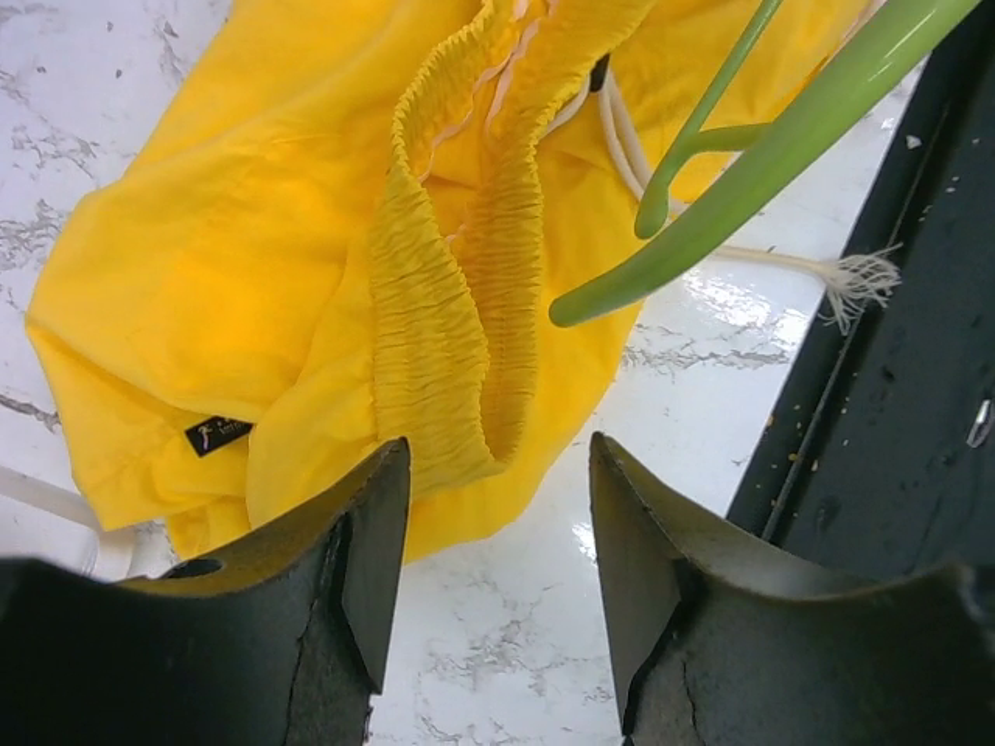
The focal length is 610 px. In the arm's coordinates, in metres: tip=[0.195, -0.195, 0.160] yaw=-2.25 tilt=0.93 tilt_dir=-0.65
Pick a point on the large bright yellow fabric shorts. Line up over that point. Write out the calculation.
Large bright yellow fabric shorts: pixel (327, 263)
Spot straight below the gripper: (509, 438)
Error right in the picture ≈ -0.085 m
Error up in the picture ≈ 0.077 m
Picture right, in the arm's axes = (cos(yaw), sin(yaw)) = (cos(-2.25), sin(-2.25)) = (-0.628, -0.778)
Picture up, in the arm's axes = (-sin(yaw), cos(yaw)) = (0.778, -0.628)
Move = error right × picture right + error up × picture up = -0.085 × (-0.628, -0.778) + 0.077 × (0.778, -0.628) = (0.113, 0.018) m
New position = tip + move = (0.195, -0.195) + (0.113, 0.018) = (0.308, -0.177) m
Length of the move = √(0.113² + 0.018²) = 0.114 m
Lined up already (within 0.02 m)? 0.114 ≥ 0.02, so no
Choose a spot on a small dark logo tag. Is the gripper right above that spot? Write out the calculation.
Small dark logo tag: pixel (219, 431)
Spot straight below the gripper: (509, 438)
Error right in the picture ≈ -0.127 m
Error up in the picture ≈ 0.001 m
Picture right, in the arm's axes = (cos(yaw), sin(yaw)) = (cos(-2.25), sin(-2.25)) = (-0.628, -0.778)
Picture up, in the arm's axes = (-sin(yaw), cos(yaw)) = (0.778, -0.628)
Move = error right × picture right + error up × picture up = -0.127 × (-0.628, -0.778) + 0.001 × (0.778, -0.628) = (0.081, 0.098) m
New position = tip + move = (0.195, -0.195) + (0.081, 0.098) = (0.276, -0.097) m
Length of the move = √(0.081² + 0.098²) = 0.127 m
Lined up (within 0.02 m)? 0.127 ≥ 0.02, so no
